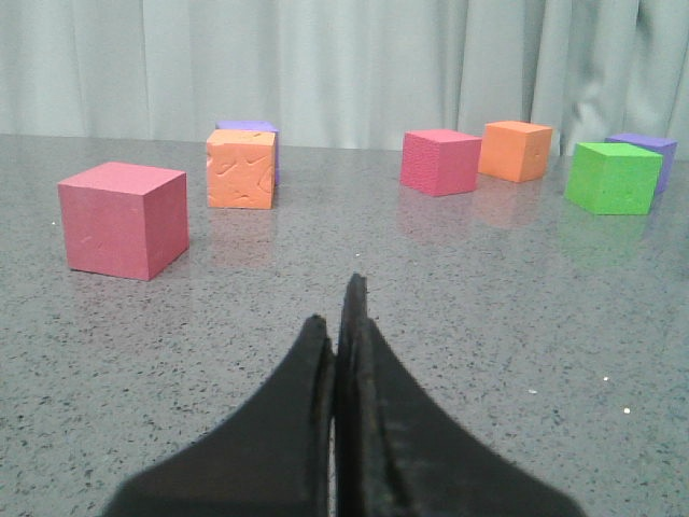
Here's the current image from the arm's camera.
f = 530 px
At what distance from the camera does the spot at (x=254, y=50) appear in inches? A rough figure will do. Answer: ~28 inches
Report the depth value at the spot at (x=214, y=340). Report lengths in inches. A rough figure will do. Answer: ~12 inches
How far apart are the spot at (x=369, y=322) and the spot at (x=214, y=340) in real space, point to point in inches? A rough figure will do. Answer: ~8 inches
Along the viewing direction, how far away is the spot at (x=248, y=187) in inches? A rough figure will do. Answer: ~19 inches
How far is the spot at (x=369, y=322) from me, looking through this camera in inches? A rough figure will do. Answer: ~4 inches
How much distance separates the camera from the spot at (x=159, y=435) in inches? A rough figure will do. Answer: ~9 inches
How far away does the spot at (x=439, y=273) sit from the point where this was shot in inches? A rough figure will do. Answer: ~15 inches
Please tell me the depth of the spot at (x=137, y=283) as seen from the camera. Report lengths in inches. A rough figure will do. Answer: ~14 inches
